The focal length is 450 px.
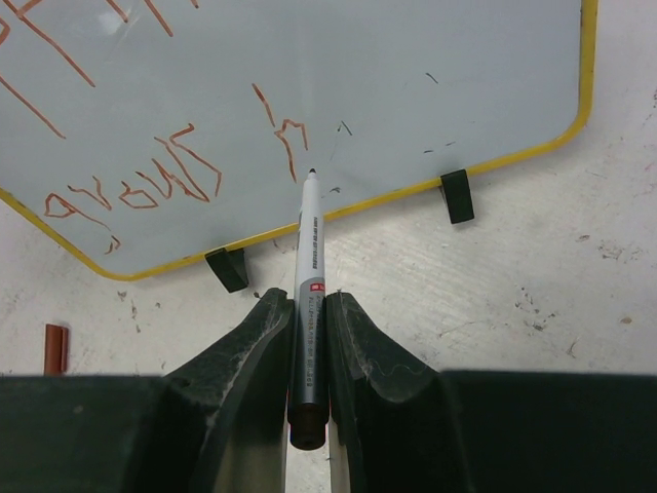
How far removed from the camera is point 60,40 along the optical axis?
0.177 metres

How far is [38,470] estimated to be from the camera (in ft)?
0.091

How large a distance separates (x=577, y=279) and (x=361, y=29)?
167mm

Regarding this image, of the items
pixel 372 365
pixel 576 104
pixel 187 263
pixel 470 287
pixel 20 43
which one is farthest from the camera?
pixel 187 263

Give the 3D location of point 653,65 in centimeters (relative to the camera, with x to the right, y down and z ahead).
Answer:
(17.8, -9.9, 24.5)

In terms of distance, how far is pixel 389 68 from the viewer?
19.8 cm

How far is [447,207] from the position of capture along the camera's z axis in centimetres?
26.3

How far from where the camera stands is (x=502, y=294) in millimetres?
245

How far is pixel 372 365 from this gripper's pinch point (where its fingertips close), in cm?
6.8

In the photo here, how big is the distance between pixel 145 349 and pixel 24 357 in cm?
11.4

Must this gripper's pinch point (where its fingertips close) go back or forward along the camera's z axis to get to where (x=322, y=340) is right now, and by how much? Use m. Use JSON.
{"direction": "back", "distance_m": 0.027}

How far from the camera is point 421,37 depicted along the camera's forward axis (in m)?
0.189

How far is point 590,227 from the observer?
0.782 ft

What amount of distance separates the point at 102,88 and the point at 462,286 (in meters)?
0.206

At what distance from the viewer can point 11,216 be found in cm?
36.9

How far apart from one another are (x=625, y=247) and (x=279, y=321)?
0.206 metres

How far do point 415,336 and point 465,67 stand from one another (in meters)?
0.142

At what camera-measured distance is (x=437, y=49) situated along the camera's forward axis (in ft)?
0.636

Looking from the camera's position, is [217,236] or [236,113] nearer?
[236,113]

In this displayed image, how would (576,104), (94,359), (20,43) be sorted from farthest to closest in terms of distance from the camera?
(94,359), (576,104), (20,43)

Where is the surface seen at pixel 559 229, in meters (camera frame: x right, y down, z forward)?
(0.125, -0.009, 0.243)

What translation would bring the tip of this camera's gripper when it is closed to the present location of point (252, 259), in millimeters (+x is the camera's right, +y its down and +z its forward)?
(-44, -10, 145)

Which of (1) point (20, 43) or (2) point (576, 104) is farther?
(2) point (576, 104)

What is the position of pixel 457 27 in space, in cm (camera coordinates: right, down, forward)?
(5.4, -9.2, 18.8)

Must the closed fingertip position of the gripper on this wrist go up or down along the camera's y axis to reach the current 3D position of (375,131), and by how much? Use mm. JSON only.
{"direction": "up", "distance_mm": 75}

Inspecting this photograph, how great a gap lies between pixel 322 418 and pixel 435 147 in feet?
0.536

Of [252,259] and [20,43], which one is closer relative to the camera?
[20,43]
